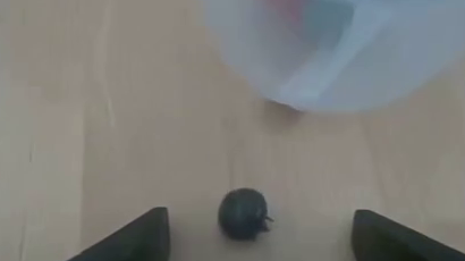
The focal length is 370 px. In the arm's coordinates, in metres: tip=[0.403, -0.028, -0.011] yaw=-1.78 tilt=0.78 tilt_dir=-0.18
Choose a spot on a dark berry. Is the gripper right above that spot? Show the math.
Dark berry: pixel (243, 212)
Spot straight below the gripper: (266, 238)
Error right in the picture ≈ -0.007 m
Error up in the picture ≈ 0.007 m
Picture right, in the arm's axes = (cos(yaw), sin(yaw)) = (cos(-1.78), sin(-1.78)) = (-0.208, -0.978)
Picture up, in the arm's axes = (-sin(yaw), cos(yaw)) = (0.978, -0.208)
Move = error right · picture right + error up · picture up = -0.007 · (-0.208, -0.978) + 0.007 · (0.978, -0.208) = (0.008, 0.005) m
New position = tip + move = (0.403, -0.028) + (0.008, 0.005) = (0.411, -0.023) m
Length of the move = √(0.008² + 0.005²) = 0.009 m
Lined up (within 0.02 m)? 0.009 < 0.02, so yes
